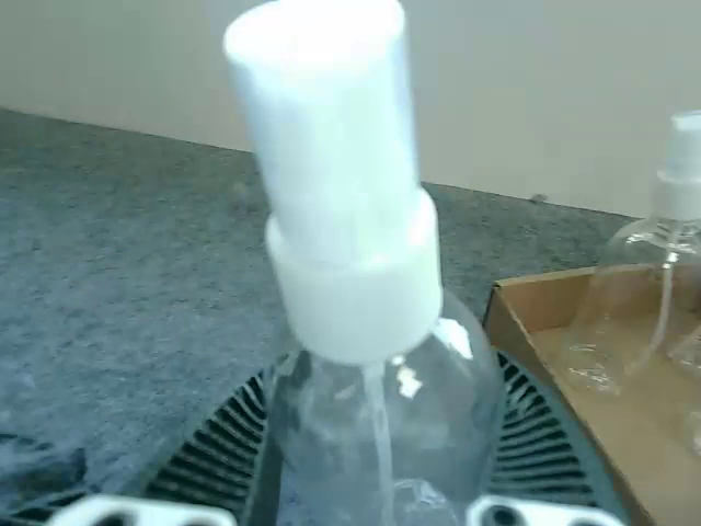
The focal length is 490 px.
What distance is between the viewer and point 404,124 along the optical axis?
0.07 meters

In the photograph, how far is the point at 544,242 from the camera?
382 millimetres

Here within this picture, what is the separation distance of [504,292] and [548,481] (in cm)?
19.6

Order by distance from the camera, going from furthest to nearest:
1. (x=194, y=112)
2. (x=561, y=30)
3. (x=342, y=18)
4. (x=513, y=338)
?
(x=194, y=112) → (x=561, y=30) → (x=513, y=338) → (x=342, y=18)

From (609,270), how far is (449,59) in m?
0.24

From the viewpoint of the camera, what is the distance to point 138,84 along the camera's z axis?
509 mm

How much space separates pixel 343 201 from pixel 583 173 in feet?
1.32

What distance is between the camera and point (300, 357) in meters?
0.09

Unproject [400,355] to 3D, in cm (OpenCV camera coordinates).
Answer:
(0.6, 1.5, 8.1)

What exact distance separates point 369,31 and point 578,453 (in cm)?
7.6

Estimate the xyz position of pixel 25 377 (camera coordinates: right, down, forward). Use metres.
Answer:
(-0.179, 0.060, 0.261)

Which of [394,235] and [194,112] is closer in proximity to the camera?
[394,235]

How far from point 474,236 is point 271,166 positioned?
33.8 centimetres

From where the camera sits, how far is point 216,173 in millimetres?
459

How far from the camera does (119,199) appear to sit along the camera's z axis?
0.41 meters

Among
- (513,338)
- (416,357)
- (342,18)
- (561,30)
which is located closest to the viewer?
(342,18)

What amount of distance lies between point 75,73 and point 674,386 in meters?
0.60

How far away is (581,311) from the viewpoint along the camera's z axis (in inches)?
10.77

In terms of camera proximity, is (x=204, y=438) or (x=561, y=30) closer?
(x=204, y=438)

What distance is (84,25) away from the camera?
1.606ft

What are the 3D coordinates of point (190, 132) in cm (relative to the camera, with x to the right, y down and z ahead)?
(-18.3, -13.8, 52.1)

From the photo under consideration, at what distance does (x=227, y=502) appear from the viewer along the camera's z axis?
0.257 feet

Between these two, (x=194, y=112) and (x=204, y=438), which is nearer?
(x=204, y=438)
